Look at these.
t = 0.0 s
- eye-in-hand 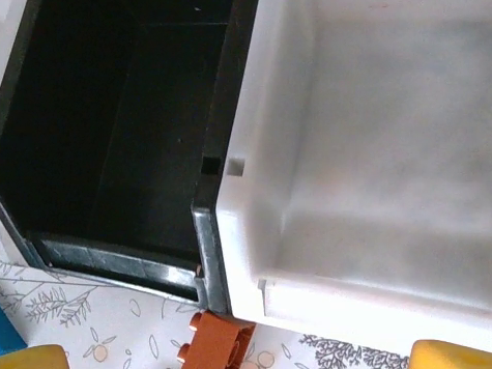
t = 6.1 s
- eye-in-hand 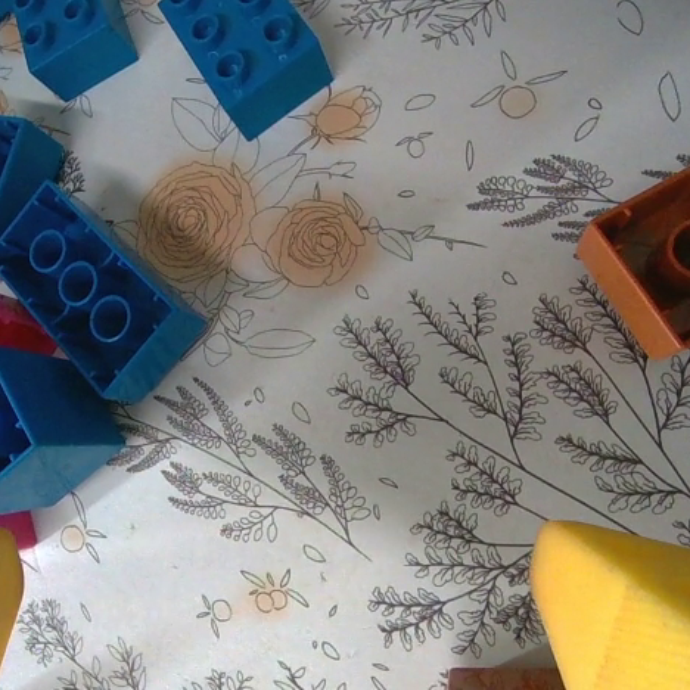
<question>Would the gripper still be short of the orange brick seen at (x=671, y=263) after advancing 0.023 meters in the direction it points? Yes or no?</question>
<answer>yes</answer>
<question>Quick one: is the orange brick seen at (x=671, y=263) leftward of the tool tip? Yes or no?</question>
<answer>no</answer>
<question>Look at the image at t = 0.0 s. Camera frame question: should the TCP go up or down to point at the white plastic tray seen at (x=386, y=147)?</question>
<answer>It has to go up to point at the white plastic tray seen at (x=386, y=147).</answer>
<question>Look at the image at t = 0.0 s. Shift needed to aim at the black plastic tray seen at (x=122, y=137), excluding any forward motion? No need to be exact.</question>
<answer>Move 0.07 meters to the left and 0.01 meters up to align with the black plastic tray seen at (x=122, y=137).</answer>
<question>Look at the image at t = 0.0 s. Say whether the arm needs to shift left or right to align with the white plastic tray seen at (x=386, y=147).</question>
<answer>I'm going with right.</answer>
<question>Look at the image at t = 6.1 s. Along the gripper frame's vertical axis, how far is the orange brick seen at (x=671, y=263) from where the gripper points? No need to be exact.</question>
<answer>Moving 0.04 meters up aligns it.</answer>
